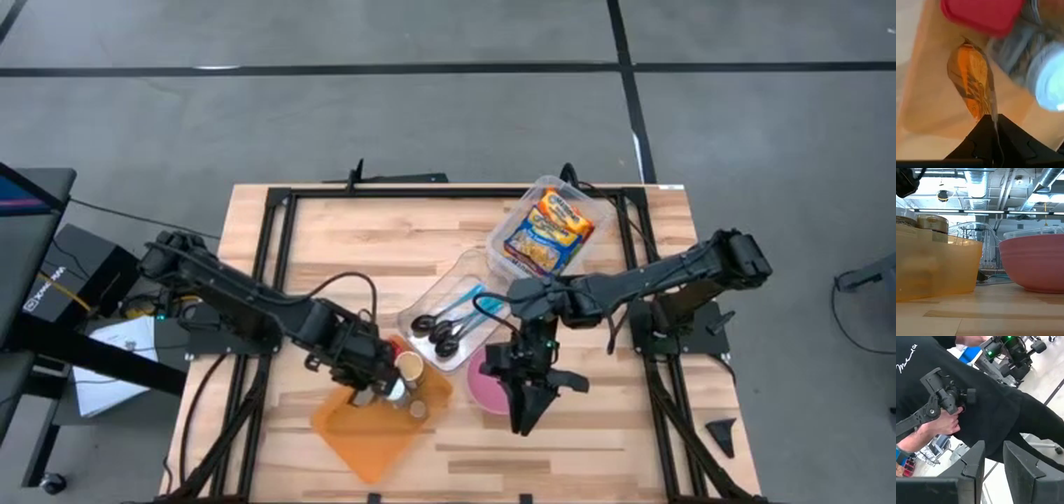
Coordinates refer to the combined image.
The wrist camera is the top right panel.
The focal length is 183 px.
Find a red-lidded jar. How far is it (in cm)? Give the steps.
Position in the image: (983, 8)
Endpoints: (943, 12), (1019, 12)
Apparent span = 1019 - 943 = 76 px
Real span ≈ 4.6 cm
Depth = focal length * real span / apparent span = 183 * 4.6 / 76 = 11.1 cm
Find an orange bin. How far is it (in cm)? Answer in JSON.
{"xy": [923, 102], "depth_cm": 22.3}
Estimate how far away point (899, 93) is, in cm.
20.9
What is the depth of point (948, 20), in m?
0.183
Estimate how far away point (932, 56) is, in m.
0.197
